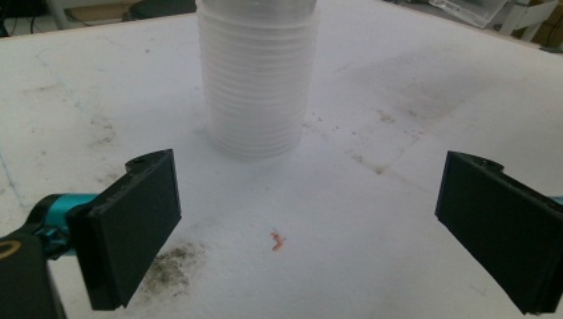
Compute the depth of the spot at pixel (325, 189) in camera coordinates. In millimetres, please.
Answer:
180
Compute the depth of the spot at pixel (413, 142) in camera coordinates. In millimetres, please.
Answer:
229
Compute the depth of the spot at pixel (89, 145) in camera coordinates. In millimetres, please.
Answer:
188
